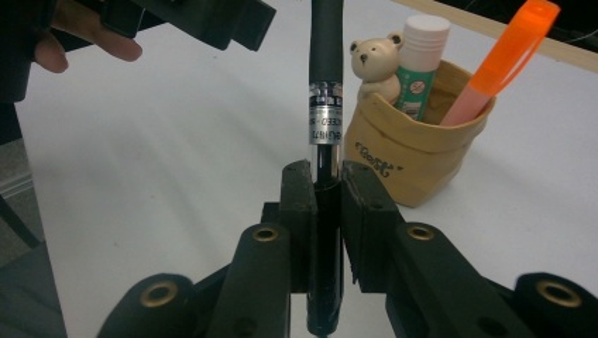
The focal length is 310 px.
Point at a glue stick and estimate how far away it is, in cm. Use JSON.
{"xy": [426, 27], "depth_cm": 16.9}
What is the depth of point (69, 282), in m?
0.189
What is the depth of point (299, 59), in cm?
35.8
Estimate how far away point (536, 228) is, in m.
0.202
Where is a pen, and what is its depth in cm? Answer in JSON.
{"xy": [518, 44], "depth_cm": 13.3}
